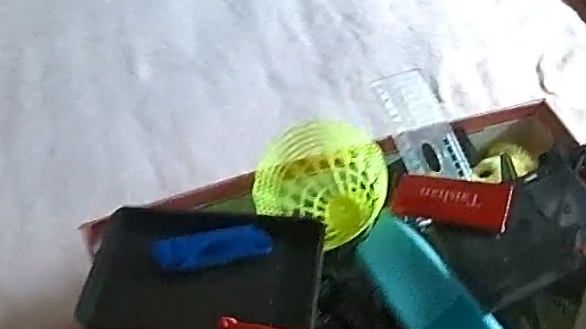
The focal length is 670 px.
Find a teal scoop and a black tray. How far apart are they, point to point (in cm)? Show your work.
Teal scoop: pixel (445, 323), depth ≈ 28.4 cm
Black tray: pixel (204, 274), depth ≈ 27.3 cm
Offset across the image ≈ 10.5 cm
Depth offset = 28.4 - 27.3 = 1.1 cm
Distance = sqrt(offset across the image^2 + depth offset^2) = sqrt(10.5^2 + 1.1^2) = 10.6 cm
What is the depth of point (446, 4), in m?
0.583
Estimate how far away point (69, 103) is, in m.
0.459
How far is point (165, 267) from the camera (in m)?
0.273
